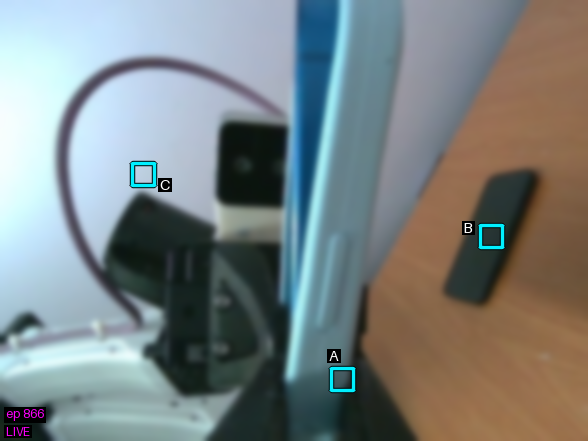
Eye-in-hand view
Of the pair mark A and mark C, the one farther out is mark C.
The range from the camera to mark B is 420 mm.
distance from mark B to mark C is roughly 498 mm
